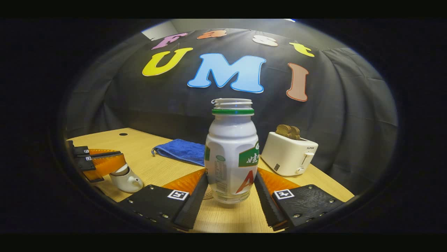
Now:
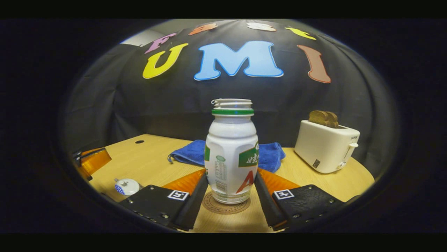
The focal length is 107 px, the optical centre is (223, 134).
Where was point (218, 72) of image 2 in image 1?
[208, 82]
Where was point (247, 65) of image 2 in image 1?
[235, 79]
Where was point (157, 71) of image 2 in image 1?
[156, 71]
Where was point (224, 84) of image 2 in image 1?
[211, 94]
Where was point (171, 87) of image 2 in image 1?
[164, 88]
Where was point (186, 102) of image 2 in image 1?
[174, 104]
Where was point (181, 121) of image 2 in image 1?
[166, 121]
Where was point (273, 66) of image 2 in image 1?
[256, 83]
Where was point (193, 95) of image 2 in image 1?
[182, 99]
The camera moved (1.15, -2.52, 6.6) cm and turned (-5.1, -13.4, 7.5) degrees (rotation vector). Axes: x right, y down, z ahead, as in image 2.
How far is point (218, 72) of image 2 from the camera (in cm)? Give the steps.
Match in image 1: (208, 82)
Lens distortion: too large to triangulate
Depth by eye: about 35.9 cm
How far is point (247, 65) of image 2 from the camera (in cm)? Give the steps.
Match in image 1: (235, 79)
Lens distortion: too large to triangulate
Depth by eye: about 31.5 cm
